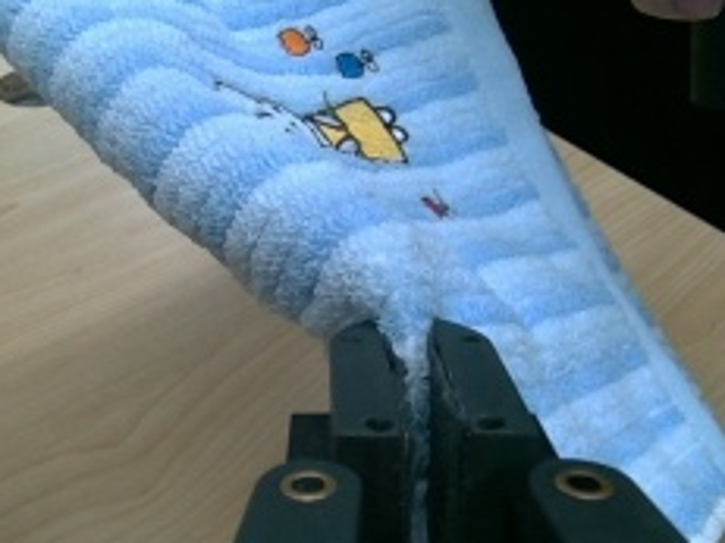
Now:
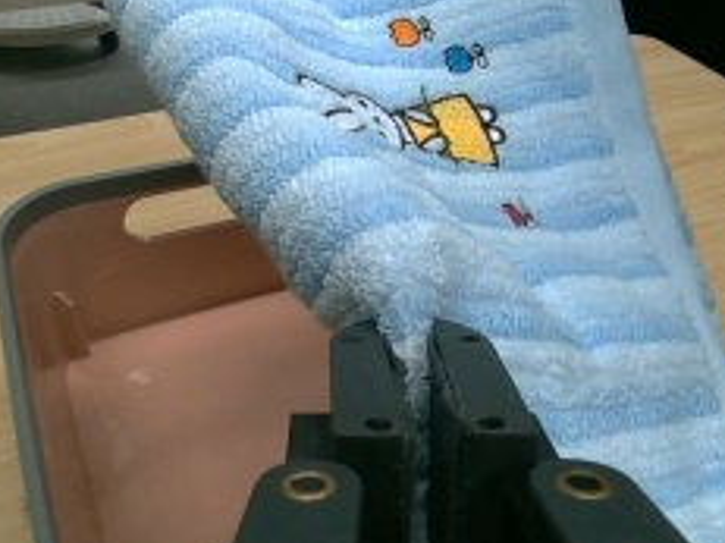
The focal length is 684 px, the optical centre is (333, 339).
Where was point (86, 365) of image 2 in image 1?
out of view
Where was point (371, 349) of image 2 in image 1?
on the gripper
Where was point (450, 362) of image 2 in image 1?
on the gripper
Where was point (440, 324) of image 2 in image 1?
moved
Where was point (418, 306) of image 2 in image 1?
moved
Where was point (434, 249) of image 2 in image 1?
moved
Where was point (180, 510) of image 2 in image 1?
out of view
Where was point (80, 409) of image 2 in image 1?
out of view
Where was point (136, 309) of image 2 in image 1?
out of view
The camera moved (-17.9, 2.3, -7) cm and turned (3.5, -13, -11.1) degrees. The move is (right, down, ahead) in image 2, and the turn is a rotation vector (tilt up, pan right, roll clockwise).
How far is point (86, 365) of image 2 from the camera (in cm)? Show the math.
Match in image 1: out of view, so can't triangulate
Estimated depth ≈ 33.2 cm
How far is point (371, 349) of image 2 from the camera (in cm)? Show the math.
Match in image 1: it moves with the camera, so can't triangulate
Estimated depth ≈ 9.6 cm
